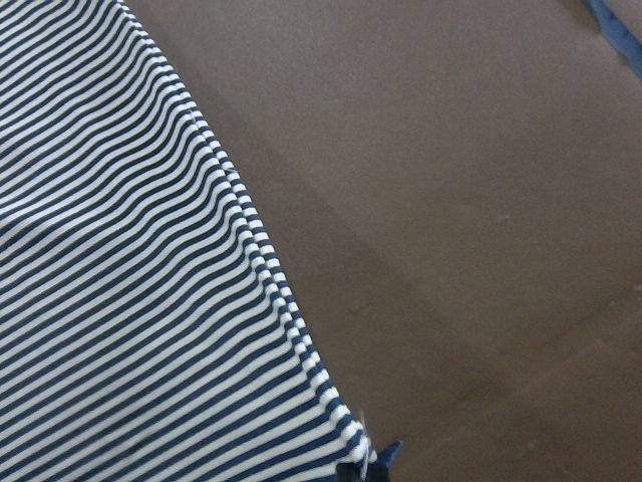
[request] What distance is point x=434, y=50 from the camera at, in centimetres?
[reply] 21.9
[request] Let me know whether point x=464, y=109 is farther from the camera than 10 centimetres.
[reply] yes
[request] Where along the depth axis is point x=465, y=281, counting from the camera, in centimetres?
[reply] 20.1
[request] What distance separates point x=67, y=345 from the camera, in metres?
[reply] 0.206
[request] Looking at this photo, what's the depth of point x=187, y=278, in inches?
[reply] 7.9
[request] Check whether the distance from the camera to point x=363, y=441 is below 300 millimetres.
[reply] yes
